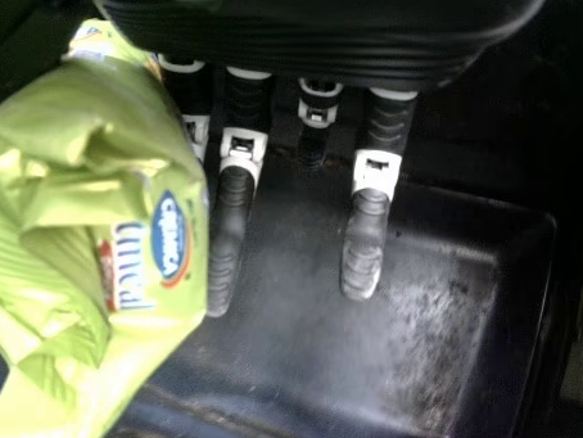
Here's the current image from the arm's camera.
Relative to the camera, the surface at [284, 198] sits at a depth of 358 millimeters.
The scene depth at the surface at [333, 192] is 348 millimeters.
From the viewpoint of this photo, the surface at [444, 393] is 292 millimeters away.
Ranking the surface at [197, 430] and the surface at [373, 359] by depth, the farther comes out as the surface at [373, 359].
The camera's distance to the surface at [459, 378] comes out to 292 millimeters.
